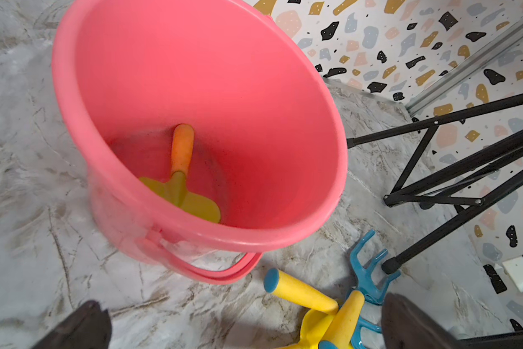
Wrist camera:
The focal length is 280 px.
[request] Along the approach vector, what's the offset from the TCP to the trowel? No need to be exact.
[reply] 15 centimeters.
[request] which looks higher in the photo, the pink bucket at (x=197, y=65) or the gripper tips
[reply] The pink bucket at (x=197, y=65).
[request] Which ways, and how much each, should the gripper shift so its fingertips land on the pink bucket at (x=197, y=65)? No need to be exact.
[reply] Left by 5 centimeters / up by 3 centimeters / forward by 23 centimeters.
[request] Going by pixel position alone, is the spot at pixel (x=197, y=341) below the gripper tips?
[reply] Yes.
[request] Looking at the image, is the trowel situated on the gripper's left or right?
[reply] Left.
